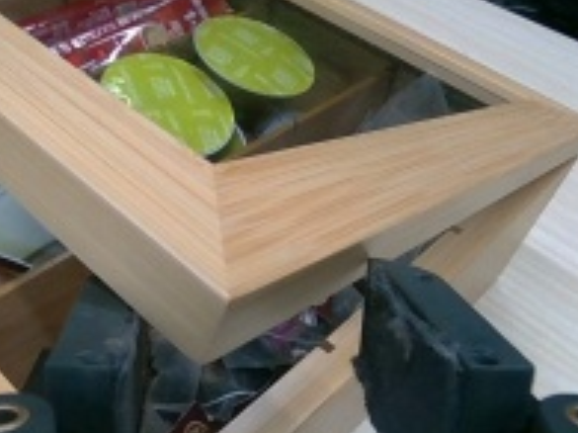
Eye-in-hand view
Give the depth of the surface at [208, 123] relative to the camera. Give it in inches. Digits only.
9.6
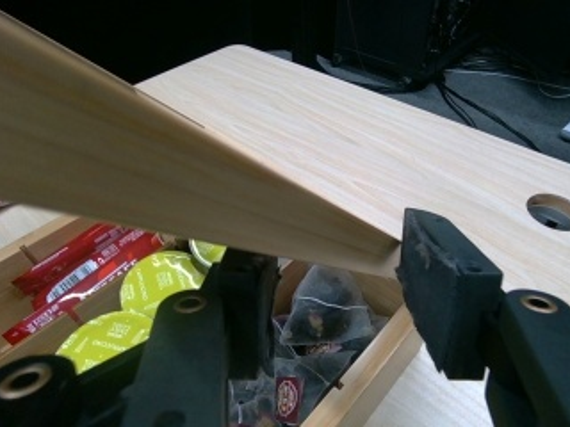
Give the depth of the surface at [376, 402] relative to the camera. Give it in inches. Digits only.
9.1
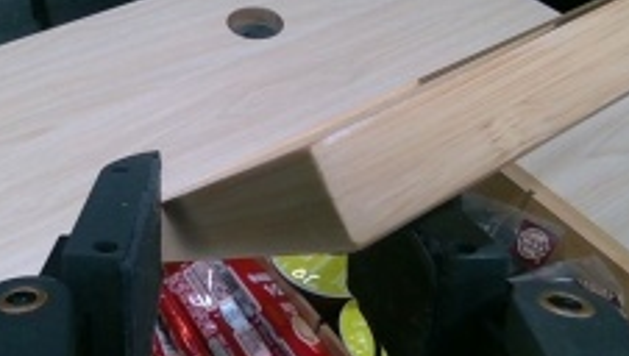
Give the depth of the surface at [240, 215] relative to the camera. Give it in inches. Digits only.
3.5
